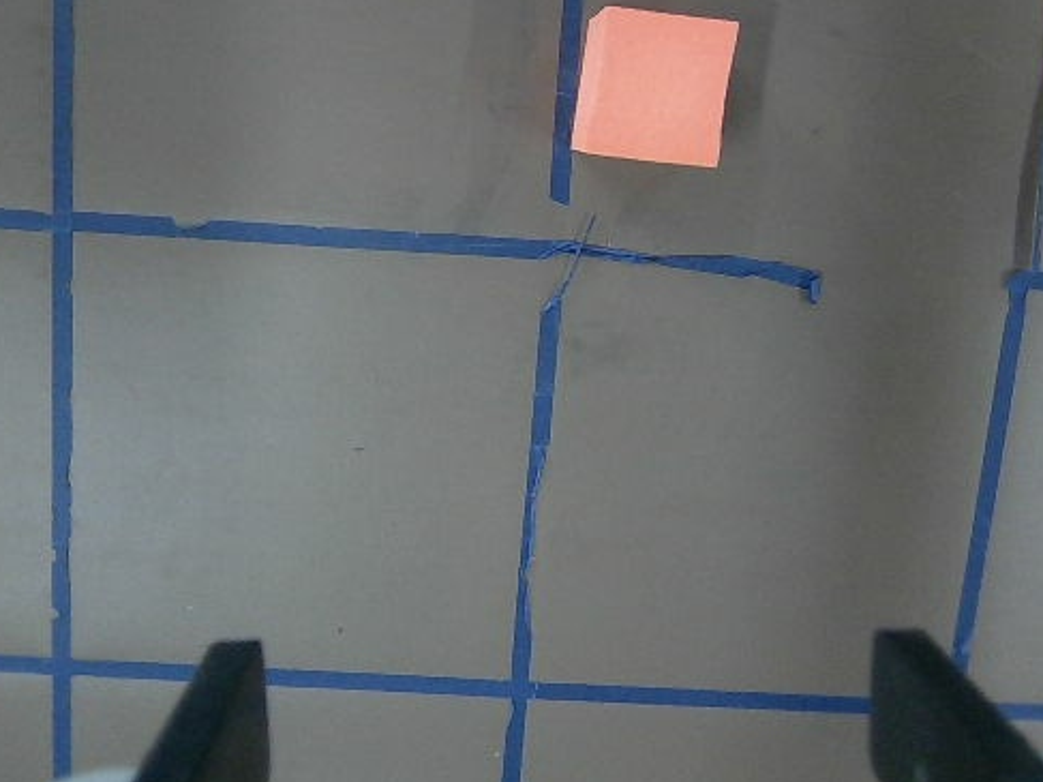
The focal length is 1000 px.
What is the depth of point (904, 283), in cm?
50.0
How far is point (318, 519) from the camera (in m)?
0.515
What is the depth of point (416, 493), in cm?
51.3
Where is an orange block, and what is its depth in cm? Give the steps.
Location: (658, 67)
Endpoints: (644, 159), (664, 14)
Apparent size = √((664 - 644)² + (159 - 14)²) = 146 px
Real size ≈ 6.1 cm
Distance = focal length × real size / apparent size = 1000 × 6.1 / 146 = 41.8 cm
